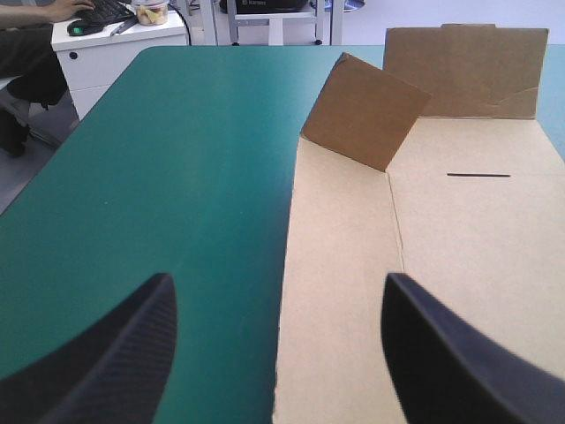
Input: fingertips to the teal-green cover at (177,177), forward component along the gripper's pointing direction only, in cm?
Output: 35.0 centimeters
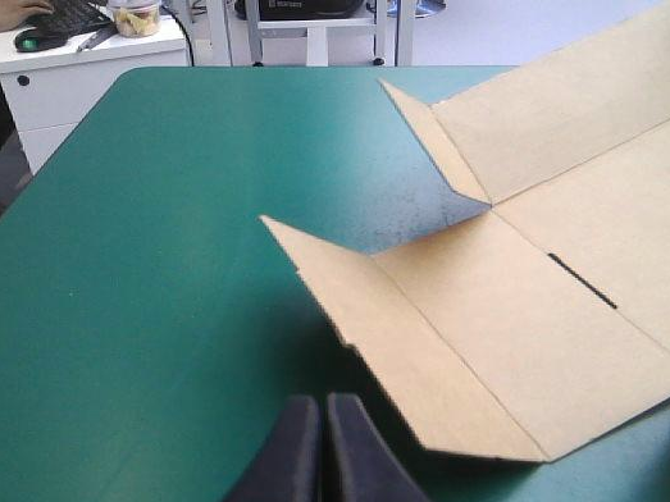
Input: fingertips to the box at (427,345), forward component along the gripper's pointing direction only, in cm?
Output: 22.7 centimeters
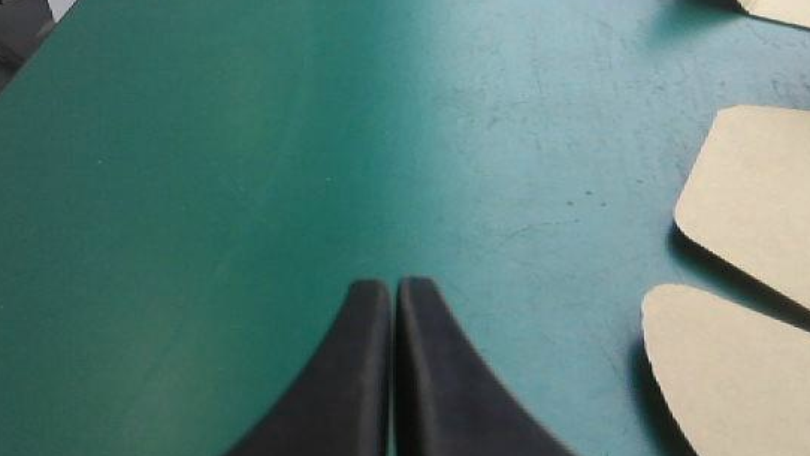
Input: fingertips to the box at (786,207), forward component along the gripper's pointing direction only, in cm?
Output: 24.9 centimeters
